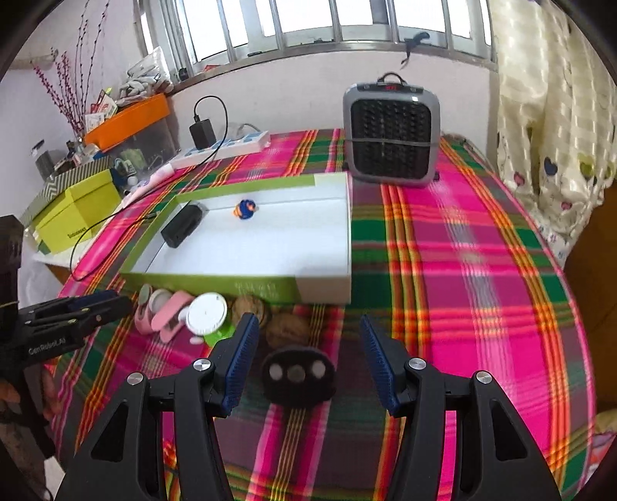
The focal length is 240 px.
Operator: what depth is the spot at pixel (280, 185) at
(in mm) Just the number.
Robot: 270
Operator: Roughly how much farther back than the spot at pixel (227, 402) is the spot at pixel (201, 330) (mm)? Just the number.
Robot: 81
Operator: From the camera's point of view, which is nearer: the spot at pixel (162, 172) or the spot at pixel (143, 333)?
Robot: spot at pixel (143, 333)
